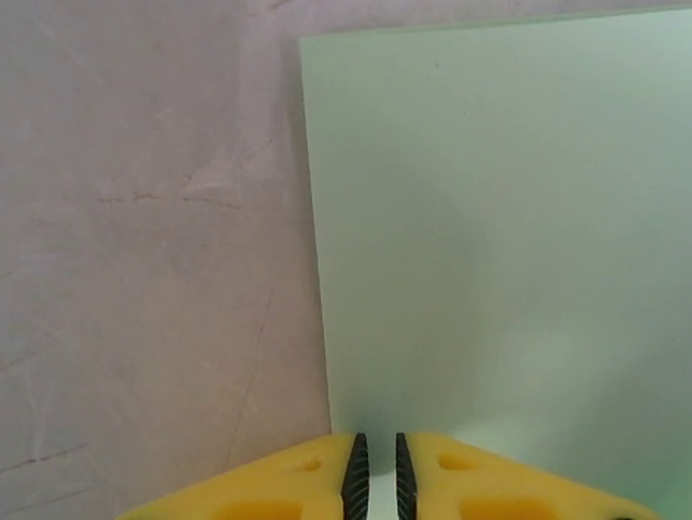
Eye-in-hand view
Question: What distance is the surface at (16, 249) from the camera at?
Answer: 6.7cm.

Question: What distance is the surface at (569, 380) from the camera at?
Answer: 10.6cm.

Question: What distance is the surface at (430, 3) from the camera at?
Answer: 7.3cm.

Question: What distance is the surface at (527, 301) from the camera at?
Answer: 9.6cm.

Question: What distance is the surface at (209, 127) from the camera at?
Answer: 6.9cm.

